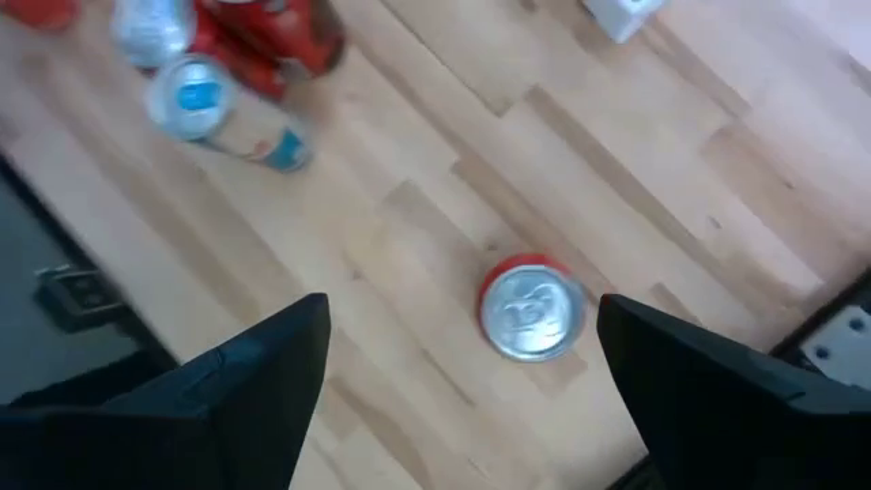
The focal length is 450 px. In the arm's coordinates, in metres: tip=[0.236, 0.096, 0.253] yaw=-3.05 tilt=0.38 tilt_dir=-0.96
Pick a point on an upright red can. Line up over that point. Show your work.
Upright red can: at (534, 309)
Where the gripper would land: (503, 267)
Offset right in the image ~ 0.017 m
Offset up in the image ~ -0.024 m
Image right, in the arm's axes = (cos(yaw), sin(yaw)) = (cos(-3.05), sin(-3.05)) = (-0.996, -0.091)
Image up, in the arm's axes = (-sin(yaw), cos(yaw)) = (0.091, -0.996)
Move = offset right * image right + offset up * image up = 0.017 * (-0.996, -0.091) + (-0.024) * (0.091, -0.996) = (-0.019, 0.022) m
Target = tip + move = (0.236, 0.096) + (-0.019, 0.022) = (0.217, 0.118) m
Distance to move = sqrt((-0.019)**2 + 0.022**2) = 0.029 m
Lined up before the move (within 0.02 m)? 0.029 >= 0.02, so no
